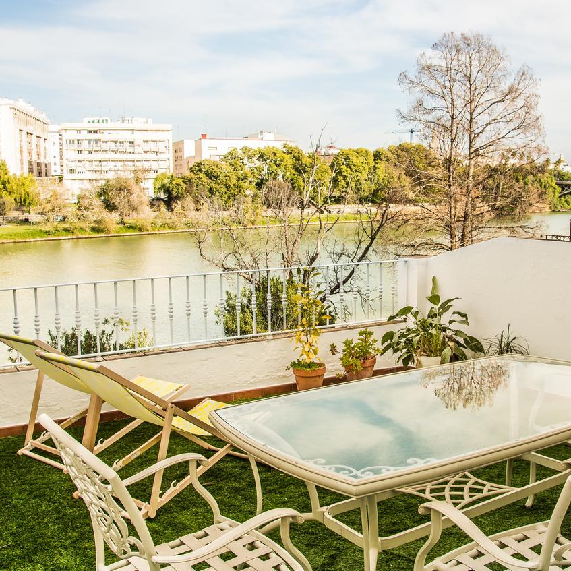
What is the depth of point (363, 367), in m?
5.277
